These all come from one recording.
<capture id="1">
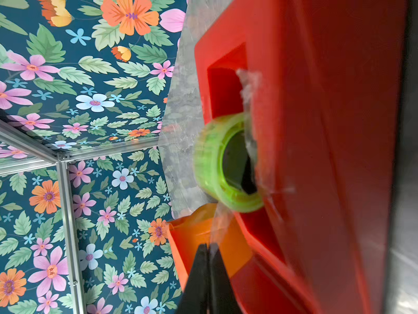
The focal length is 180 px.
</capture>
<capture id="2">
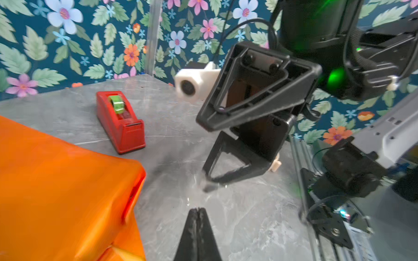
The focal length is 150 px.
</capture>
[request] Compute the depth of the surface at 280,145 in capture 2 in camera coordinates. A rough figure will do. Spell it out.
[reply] one hundred fifty-eight millimetres
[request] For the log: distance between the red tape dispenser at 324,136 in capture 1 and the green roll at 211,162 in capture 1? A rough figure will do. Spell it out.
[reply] forty millimetres
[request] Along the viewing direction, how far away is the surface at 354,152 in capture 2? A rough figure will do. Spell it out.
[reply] three hundred twenty-seven millimetres
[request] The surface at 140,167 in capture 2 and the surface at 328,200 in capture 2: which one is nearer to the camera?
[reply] the surface at 140,167 in capture 2
